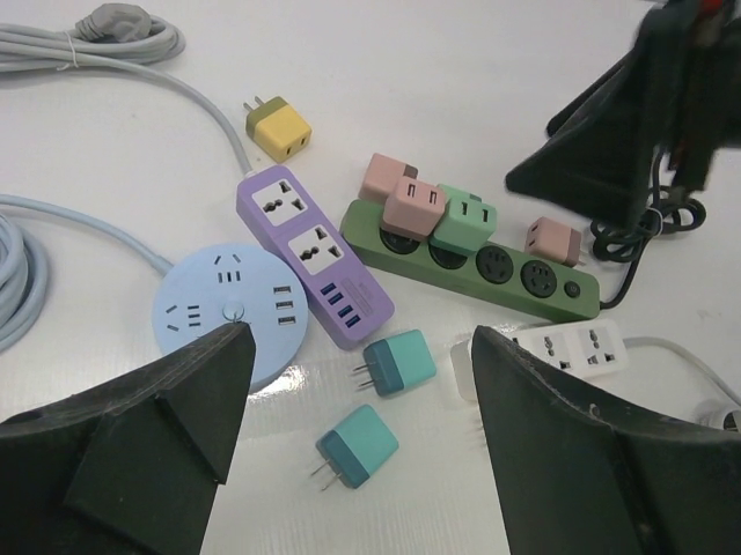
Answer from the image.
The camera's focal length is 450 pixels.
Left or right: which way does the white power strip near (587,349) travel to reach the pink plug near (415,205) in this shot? left
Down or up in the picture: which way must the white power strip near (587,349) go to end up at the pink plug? up
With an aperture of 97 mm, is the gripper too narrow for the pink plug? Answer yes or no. No
